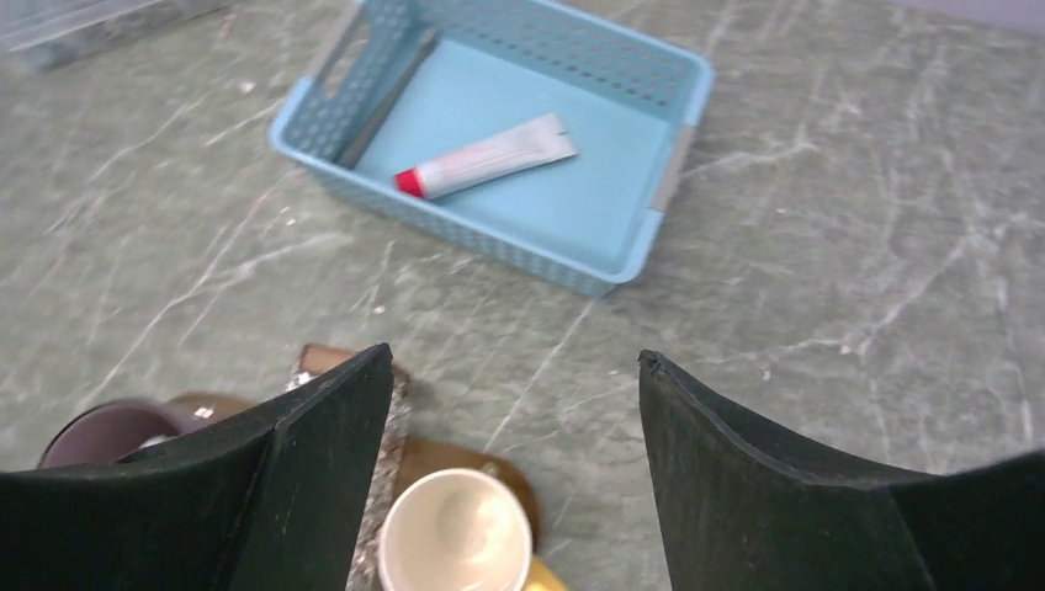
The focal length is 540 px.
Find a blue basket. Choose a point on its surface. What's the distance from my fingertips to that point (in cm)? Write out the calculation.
Where the fingertips would meet: pixel (511, 360), depth ≈ 14.9 cm
Blue basket: pixel (528, 60), depth ≈ 50.8 cm
Forward = object depth − fingertip depth = 50.8 − 14.9 = 35.9 cm
Right of the fingertips ≈ 0.2 cm
Down from the fingertips ≈ -24.0 cm
Straight-line distance = √(forward² + right² + down²) = √(35.9² + 0.2² + (-24.0)²) = 43.2 cm
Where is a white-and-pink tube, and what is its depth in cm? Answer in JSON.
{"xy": [535, 144], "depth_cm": 48.1}
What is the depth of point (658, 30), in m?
0.540
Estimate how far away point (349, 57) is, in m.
0.516
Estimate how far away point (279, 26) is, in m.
0.525
